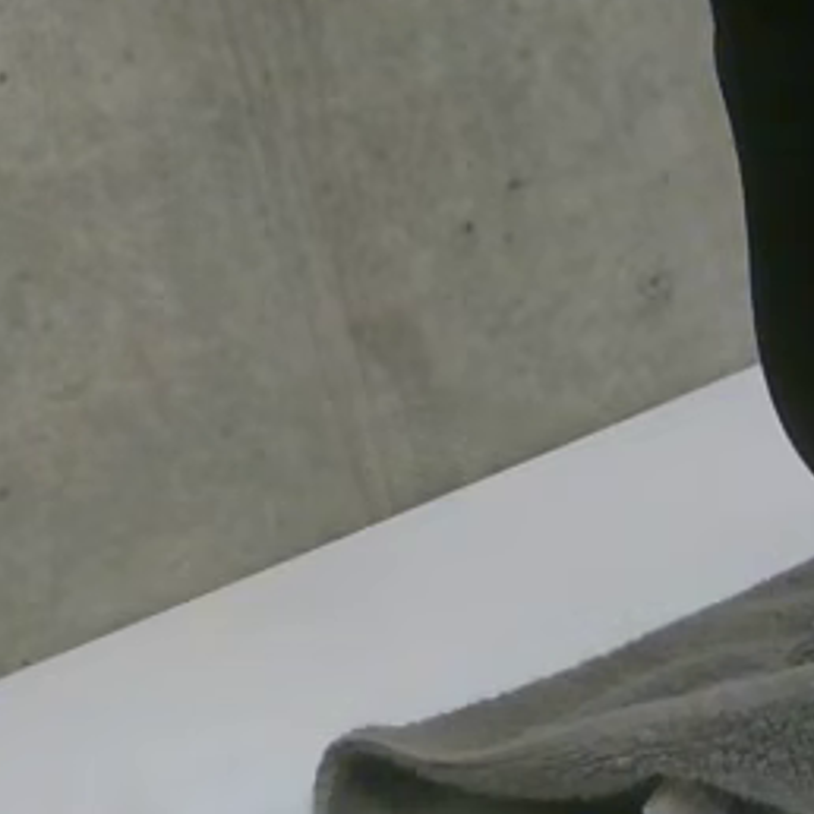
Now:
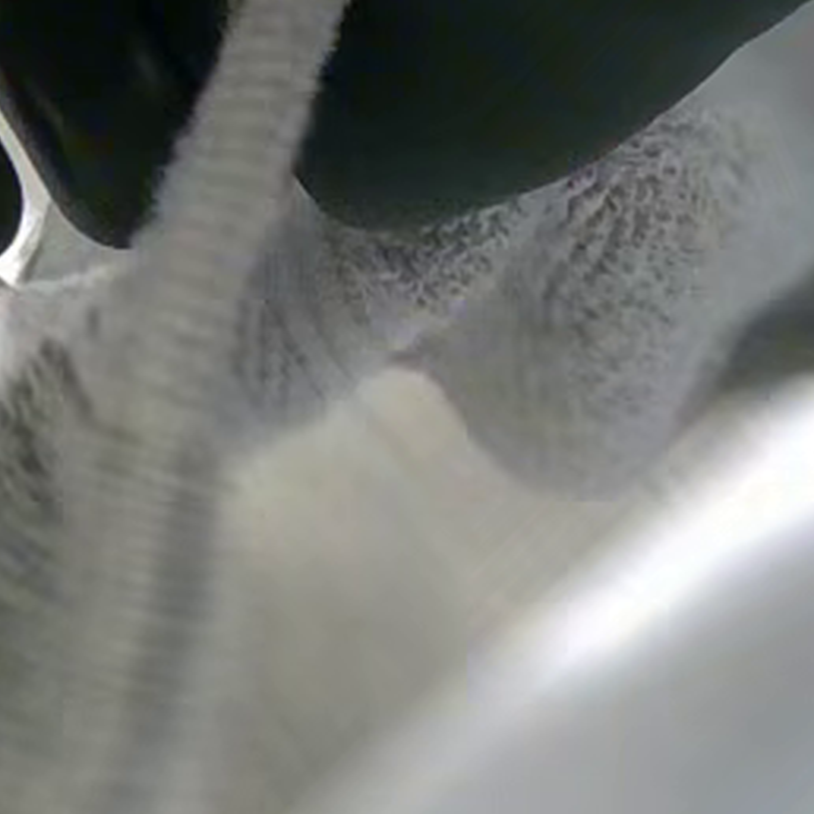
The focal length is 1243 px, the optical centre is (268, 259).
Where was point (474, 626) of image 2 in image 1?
[158, 512]
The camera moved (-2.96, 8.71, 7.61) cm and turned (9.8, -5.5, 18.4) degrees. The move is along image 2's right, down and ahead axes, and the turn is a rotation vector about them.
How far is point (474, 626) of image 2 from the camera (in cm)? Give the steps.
Same point in image 1: (158, 512)
Lens distortion: small
Without the rotation = (158, 512) rotated by (-9.8, 5.5, -18.4) degrees = (398, 744)
Disparity in y = 744 - 626 = 118 px
Pixels from centre = 744 - 259 = 485 px
Depth = (focal length * move down - pixels from centre * move ahead) / disparity = (1243 * 8.71 - 485 * 7.61) / 118 = (10826.53 - 3690.85) / 118 = 7135.68 / 118 = 60.5 cm
